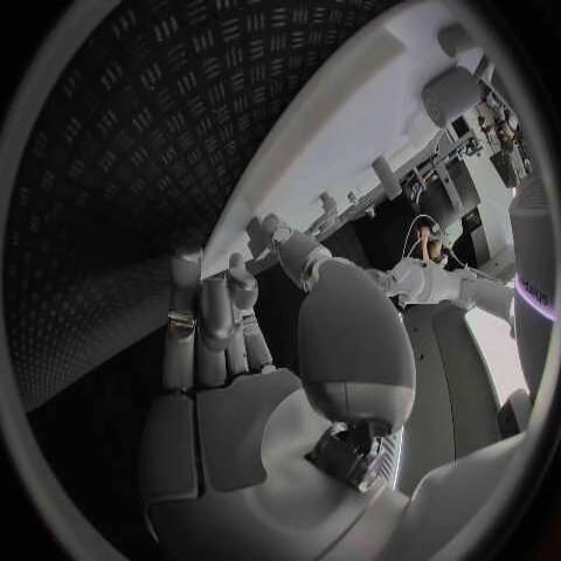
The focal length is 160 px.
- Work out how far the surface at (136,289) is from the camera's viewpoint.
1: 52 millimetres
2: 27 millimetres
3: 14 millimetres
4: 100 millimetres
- 4: 100 millimetres
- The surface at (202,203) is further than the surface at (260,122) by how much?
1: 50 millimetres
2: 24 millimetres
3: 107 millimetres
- 2: 24 millimetres
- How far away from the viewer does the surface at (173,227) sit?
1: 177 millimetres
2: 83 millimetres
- 2: 83 millimetres
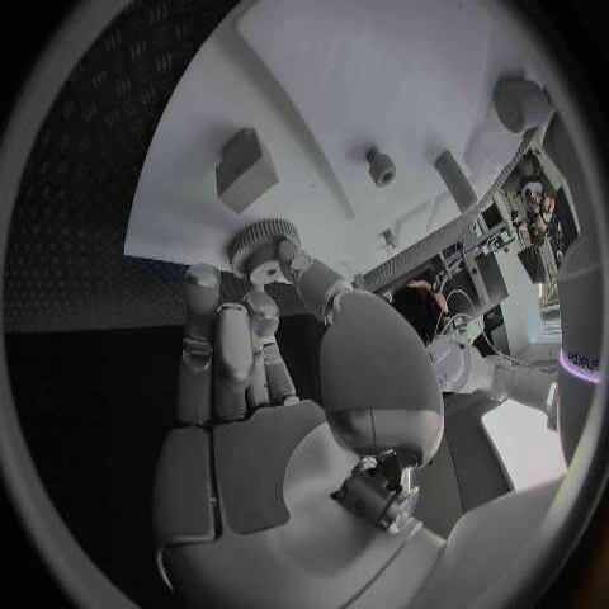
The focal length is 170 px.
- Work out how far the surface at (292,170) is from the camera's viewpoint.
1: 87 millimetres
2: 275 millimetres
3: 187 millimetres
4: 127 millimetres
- 1: 87 millimetres
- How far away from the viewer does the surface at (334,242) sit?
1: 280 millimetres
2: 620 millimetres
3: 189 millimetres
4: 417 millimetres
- 3: 189 millimetres
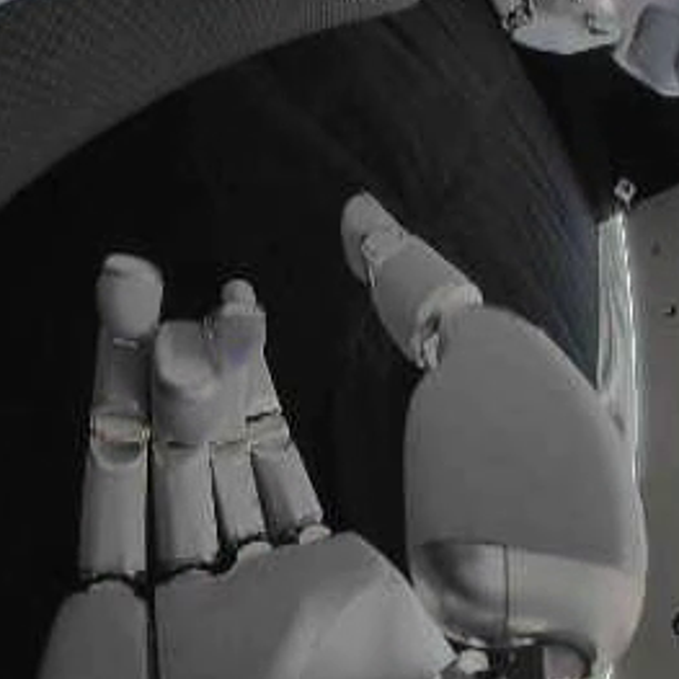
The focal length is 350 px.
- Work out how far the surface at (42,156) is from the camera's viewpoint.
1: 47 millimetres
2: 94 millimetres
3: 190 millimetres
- 3: 190 millimetres
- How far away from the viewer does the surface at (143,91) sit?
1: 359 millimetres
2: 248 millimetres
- 2: 248 millimetres
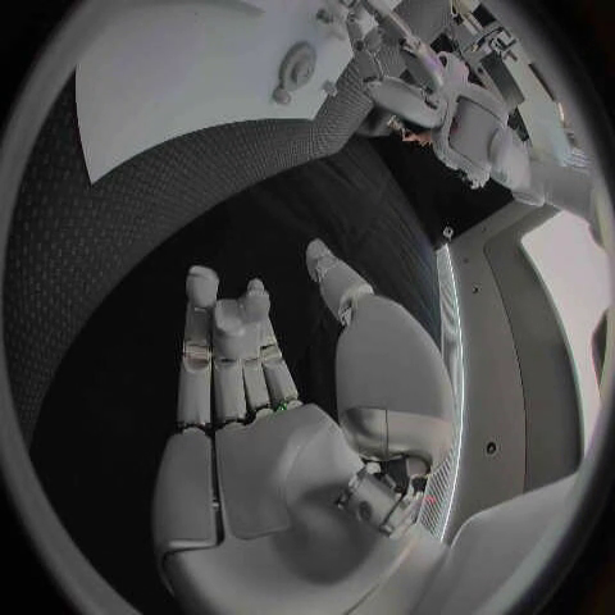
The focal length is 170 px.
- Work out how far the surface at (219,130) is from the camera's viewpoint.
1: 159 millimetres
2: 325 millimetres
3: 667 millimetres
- 1: 159 millimetres
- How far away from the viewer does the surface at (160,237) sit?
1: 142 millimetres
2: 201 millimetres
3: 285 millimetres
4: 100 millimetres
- 2: 201 millimetres
